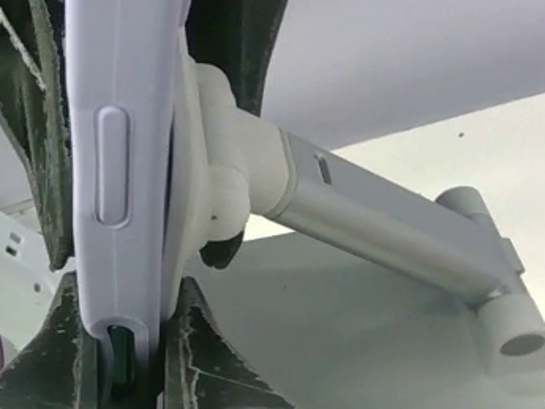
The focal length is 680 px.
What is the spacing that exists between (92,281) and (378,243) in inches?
2.89

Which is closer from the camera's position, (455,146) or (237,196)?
(237,196)

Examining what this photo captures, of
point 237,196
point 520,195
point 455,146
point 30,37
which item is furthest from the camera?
point 455,146

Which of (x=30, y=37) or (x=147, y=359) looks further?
(x=30, y=37)

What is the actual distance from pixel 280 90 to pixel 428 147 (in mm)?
154

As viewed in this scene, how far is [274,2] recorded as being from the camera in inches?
5.72

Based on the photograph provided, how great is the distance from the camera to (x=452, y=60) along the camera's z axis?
27.27 inches

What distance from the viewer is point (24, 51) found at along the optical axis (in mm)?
156

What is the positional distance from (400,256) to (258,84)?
50mm

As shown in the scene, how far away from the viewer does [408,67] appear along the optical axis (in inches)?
27.30

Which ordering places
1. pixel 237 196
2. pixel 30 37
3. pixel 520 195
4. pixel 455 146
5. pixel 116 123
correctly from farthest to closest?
pixel 455 146 > pixel 520 195 > pixel 30 37 > pixel 237 196 > pixel 116 123

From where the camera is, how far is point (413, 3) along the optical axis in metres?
0.648

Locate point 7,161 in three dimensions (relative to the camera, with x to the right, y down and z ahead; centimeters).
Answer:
(-29.8, -4.9, 73.1)

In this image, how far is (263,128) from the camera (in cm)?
13.5

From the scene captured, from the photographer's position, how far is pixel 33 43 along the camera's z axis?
15.5cm

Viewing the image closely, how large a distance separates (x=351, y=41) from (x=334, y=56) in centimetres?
2.1

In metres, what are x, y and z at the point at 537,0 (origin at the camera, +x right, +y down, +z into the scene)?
(0.228, -0.180, 0.656)

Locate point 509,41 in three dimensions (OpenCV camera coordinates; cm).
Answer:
(21.3, -15.0, 68.1)

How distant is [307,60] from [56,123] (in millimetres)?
563

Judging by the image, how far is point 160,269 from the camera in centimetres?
10.1

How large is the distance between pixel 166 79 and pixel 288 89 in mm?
629

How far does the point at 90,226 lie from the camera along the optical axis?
9.1 cm
